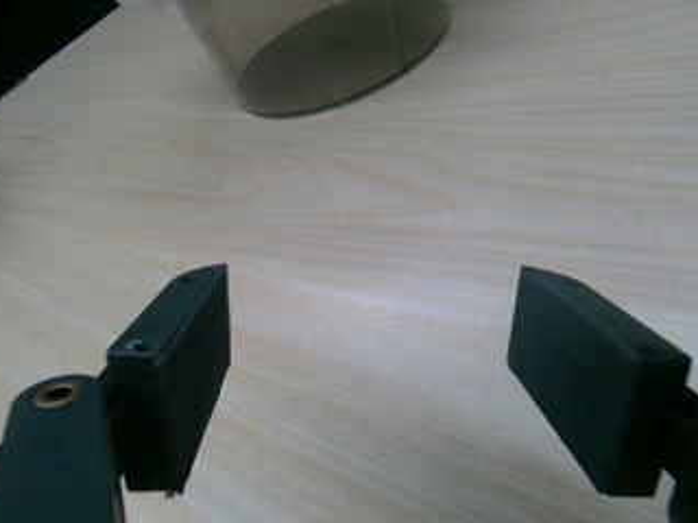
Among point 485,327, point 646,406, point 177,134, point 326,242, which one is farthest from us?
point 177,134

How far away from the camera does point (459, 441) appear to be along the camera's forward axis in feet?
0.41

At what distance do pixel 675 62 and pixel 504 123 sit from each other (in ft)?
0.22

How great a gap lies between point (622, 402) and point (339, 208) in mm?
146

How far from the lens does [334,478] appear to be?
12.9cm

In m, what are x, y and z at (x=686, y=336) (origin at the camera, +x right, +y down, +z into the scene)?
(0.085, 0.019, 0.124)

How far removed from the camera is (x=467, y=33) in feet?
0.85

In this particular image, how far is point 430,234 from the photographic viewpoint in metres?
0.17

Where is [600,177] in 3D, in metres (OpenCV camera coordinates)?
(0.086, -0.029, 0.166)

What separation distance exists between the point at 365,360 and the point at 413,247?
0.05 metres

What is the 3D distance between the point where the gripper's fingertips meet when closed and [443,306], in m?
0.05

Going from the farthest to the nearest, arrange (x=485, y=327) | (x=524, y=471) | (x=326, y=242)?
1. (x=326, y=242)
2. (x=485, y=327)
3. (x=524, y=471)

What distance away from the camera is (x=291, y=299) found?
177 mm

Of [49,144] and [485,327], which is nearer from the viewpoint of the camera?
[485,327]

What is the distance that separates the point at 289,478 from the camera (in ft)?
0.44

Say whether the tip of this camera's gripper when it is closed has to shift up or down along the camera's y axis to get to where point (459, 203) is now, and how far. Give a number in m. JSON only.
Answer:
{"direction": "up", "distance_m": 0.028}

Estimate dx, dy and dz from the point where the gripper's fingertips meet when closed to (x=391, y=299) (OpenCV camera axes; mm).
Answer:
(11, 6, 49)

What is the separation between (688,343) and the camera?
0.404 ft

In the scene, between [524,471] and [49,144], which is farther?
[49,144]

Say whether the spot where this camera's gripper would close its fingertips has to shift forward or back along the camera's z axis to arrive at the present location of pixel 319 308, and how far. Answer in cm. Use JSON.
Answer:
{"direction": "forward", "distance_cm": 5.7}

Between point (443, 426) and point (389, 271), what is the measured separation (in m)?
0.06

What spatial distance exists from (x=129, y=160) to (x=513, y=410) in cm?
28.0

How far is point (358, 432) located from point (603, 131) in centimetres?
13.9

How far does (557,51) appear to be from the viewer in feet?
0.72

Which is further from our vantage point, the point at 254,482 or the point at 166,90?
the point at 166,90

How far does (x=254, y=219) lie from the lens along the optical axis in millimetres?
217

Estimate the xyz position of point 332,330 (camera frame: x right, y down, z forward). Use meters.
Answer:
(-0.006, 0.023, 0.162)
